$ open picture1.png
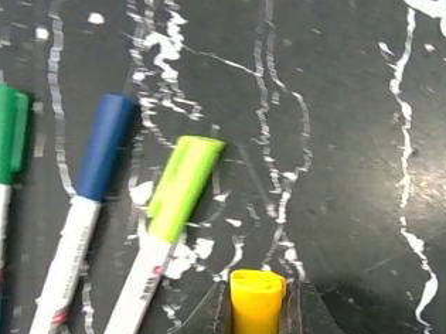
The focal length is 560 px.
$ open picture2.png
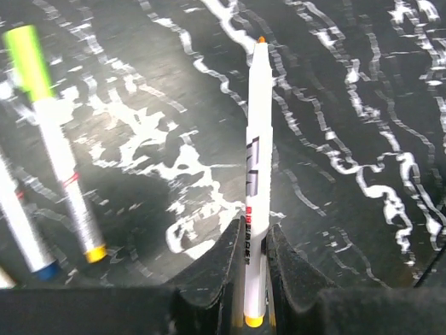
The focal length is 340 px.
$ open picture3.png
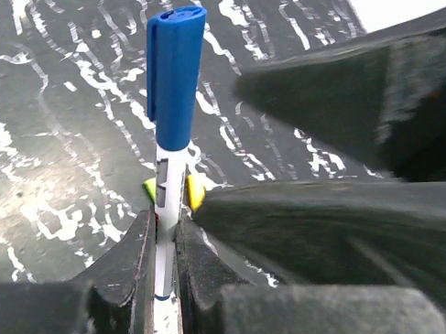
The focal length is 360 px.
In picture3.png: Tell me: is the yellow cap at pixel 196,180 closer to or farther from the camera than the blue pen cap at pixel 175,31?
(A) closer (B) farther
B

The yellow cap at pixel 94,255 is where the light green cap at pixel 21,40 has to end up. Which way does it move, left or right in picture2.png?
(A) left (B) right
B

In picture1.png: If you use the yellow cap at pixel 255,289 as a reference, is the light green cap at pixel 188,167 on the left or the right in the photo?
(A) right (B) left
B

